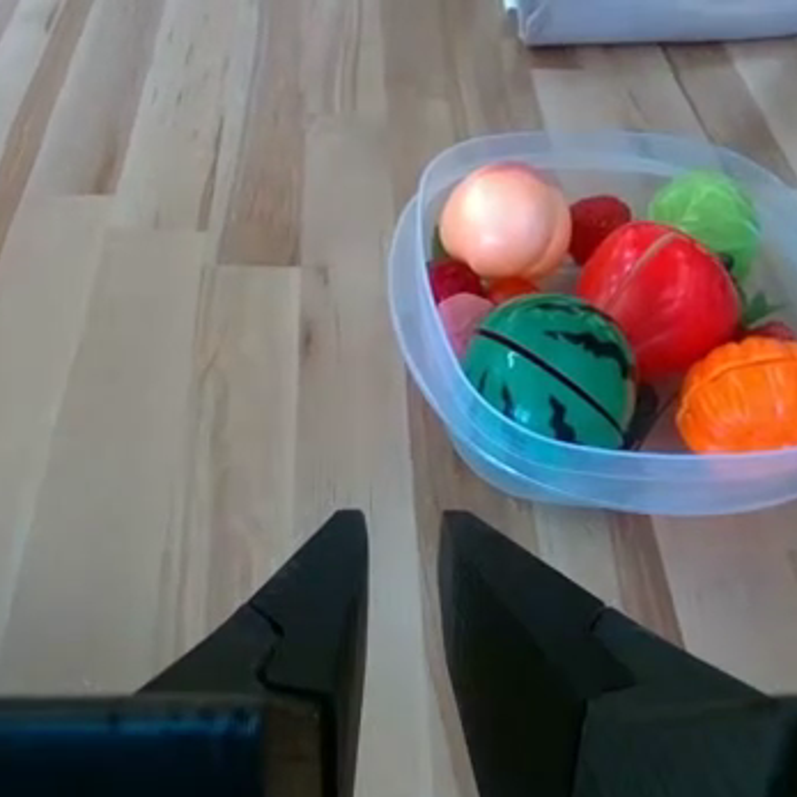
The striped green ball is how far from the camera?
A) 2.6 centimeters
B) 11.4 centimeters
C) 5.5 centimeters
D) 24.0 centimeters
D) 24.0 centimeters
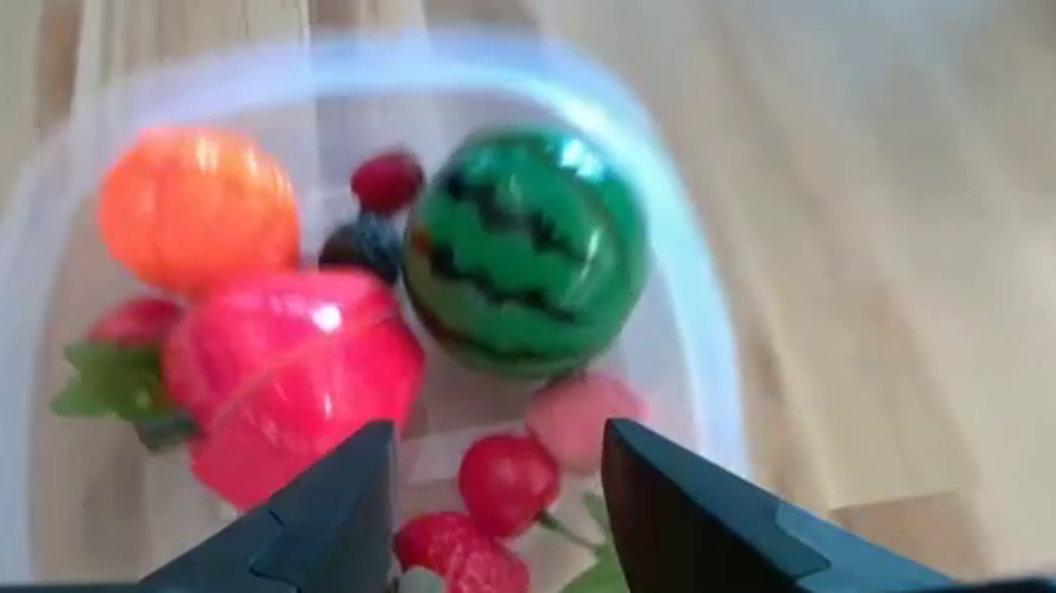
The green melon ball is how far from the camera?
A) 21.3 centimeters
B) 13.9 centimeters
B) 13.9 centimeters
